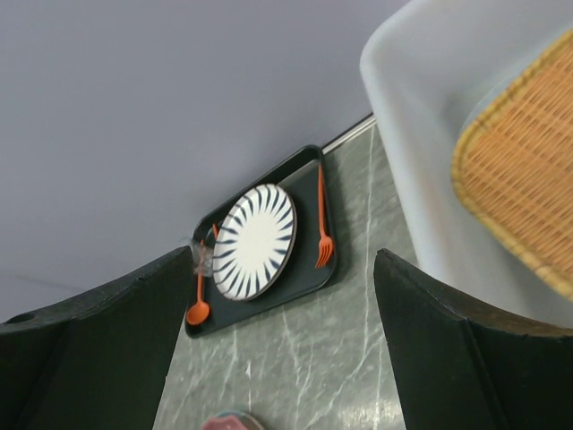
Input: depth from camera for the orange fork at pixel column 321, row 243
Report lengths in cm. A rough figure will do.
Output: About 48 cm.
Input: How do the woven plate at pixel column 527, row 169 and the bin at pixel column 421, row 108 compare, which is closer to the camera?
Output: The woven plate.
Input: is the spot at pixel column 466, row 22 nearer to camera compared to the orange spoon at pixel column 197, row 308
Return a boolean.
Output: True
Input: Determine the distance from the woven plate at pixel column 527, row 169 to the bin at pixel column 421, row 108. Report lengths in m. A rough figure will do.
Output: About 0.15 m.
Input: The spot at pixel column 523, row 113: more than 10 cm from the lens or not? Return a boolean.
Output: True
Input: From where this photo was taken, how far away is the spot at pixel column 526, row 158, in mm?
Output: About 282 mm.
